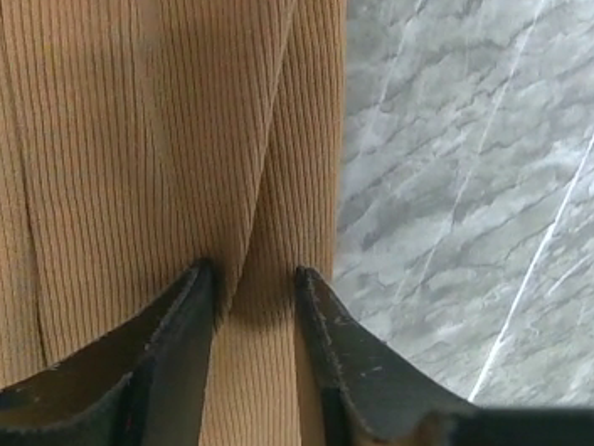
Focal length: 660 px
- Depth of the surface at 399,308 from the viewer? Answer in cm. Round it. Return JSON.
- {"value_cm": 19}
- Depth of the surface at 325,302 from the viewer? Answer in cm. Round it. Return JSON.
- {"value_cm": 12}
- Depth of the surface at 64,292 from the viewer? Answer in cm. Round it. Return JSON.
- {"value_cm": 14}
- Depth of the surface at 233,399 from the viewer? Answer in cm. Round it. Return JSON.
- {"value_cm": 18}
